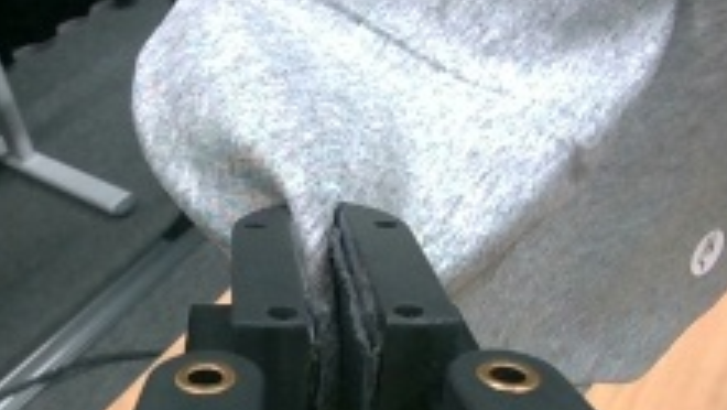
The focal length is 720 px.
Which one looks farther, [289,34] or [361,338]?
[289,34]

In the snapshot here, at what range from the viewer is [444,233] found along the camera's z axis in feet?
0.491

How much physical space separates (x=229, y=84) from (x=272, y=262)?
0.207 ft

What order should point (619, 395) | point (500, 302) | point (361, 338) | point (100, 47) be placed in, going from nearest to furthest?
point (361, 338)
point (500, 302)
point (619, 395)
point (100, 47)

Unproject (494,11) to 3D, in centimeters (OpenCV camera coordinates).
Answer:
(3.2, -4.8, 19.0)

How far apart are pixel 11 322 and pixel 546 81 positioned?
1.382 m

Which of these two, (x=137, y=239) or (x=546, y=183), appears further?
(x=137, y=239)

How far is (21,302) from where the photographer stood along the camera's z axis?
4.489 feet

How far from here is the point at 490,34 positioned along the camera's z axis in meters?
0.190

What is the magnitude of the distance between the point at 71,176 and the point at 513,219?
5.406 feet

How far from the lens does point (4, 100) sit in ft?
5.310

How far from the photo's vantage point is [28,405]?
1.178 meters

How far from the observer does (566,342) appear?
22.1 cm

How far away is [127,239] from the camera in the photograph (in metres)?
1.518

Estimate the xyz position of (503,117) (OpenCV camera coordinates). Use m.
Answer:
(0.032, -0.020, 0.178)

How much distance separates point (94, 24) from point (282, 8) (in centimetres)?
242.6

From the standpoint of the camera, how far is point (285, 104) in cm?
14.9

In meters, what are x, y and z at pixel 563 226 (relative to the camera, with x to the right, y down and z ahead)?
(0.054, 0.007, 0.207)

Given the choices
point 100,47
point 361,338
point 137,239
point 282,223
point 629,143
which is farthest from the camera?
point 100,47

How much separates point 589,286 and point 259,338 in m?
0.158

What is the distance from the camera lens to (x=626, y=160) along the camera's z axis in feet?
0.706

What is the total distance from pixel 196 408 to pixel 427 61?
0.133 m

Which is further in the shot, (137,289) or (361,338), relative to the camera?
(137,289)
